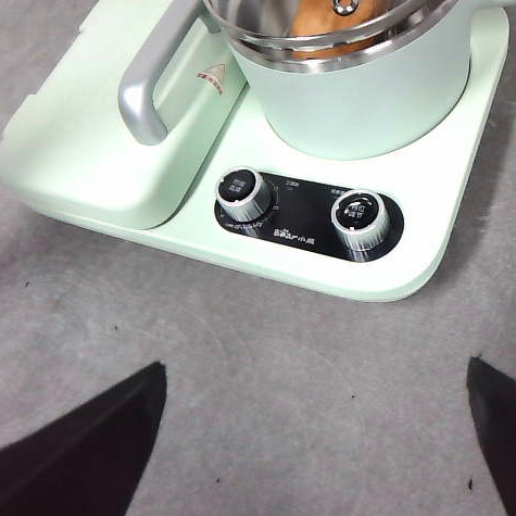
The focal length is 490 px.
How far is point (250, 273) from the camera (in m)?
0.35
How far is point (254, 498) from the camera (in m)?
0.31
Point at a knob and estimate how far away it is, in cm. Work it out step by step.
Pixel: (243, 192)
Opposite edges: (228, 173), (259, 216)
Apparent size = √((259 − 228)² + (216 − 173)²) = 53 px
Physical size ≈ 3.7 cm
Distance = focal length × physical size / apparent size = 490 × 3.7 / 53 = 34.2 cm
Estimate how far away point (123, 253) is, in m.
0.43
